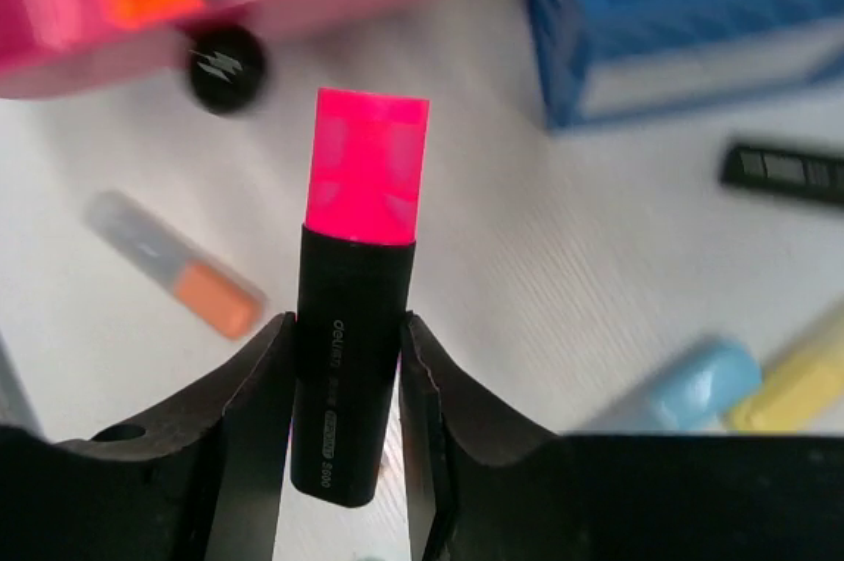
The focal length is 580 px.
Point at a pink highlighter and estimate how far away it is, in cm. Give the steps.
Pixel: (359, 232)
Edge pixels: (328, 501), (375, 95)
Span in pixels = √((375 − 328)² + (501 − 95)²) = 409 px
Actual span ≈ 10.0 cm
Distance from the camera = focal length × actual span ÷ span in pixels = 580 × 10.0 ÷ 409 = 14.2 cm
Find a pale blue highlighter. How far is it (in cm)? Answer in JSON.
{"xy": [707, 379], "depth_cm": 24.3}
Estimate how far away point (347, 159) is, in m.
0.126
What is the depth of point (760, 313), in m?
0.255
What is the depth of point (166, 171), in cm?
32.6
